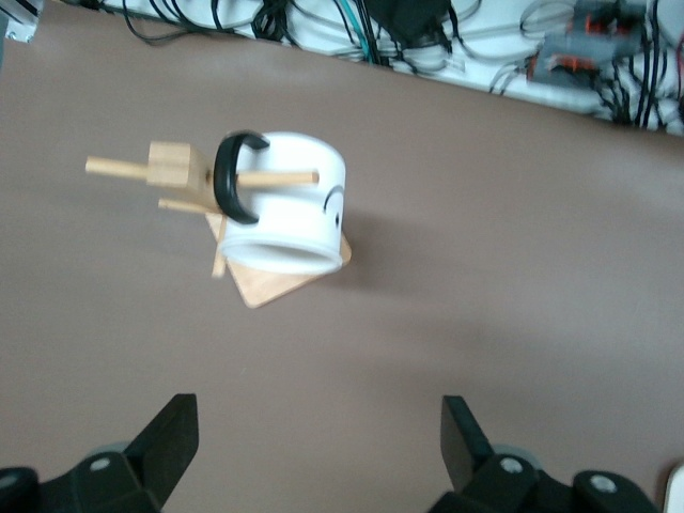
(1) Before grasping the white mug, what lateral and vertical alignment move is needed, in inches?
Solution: 1.3 inches left / 2.9 inches up
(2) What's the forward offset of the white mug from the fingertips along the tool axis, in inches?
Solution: 5.0 inches
